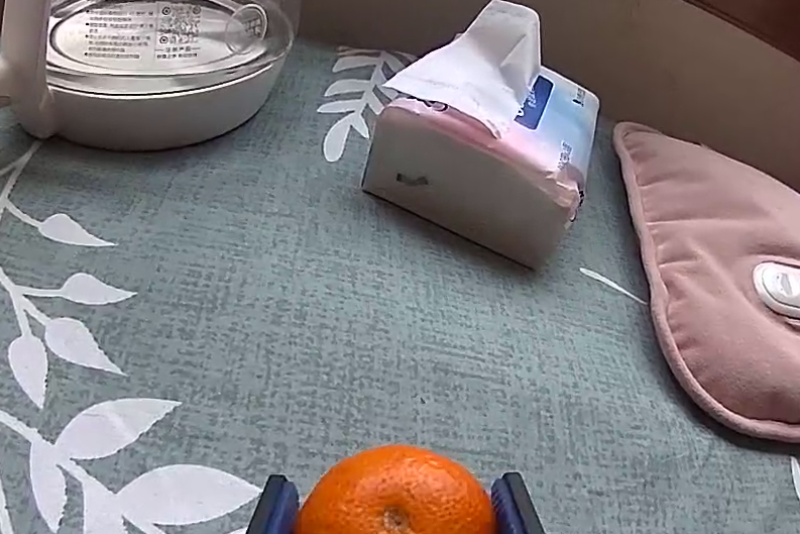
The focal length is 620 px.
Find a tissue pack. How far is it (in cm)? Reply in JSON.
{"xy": [503, 183], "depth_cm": 25.2}
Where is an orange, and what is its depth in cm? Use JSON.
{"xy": [397, 524], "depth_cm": 10.2}
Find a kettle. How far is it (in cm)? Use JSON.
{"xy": [150, 5], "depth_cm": 25.6}
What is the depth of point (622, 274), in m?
0.294
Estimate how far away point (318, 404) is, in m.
0.191
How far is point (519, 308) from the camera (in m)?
0.248
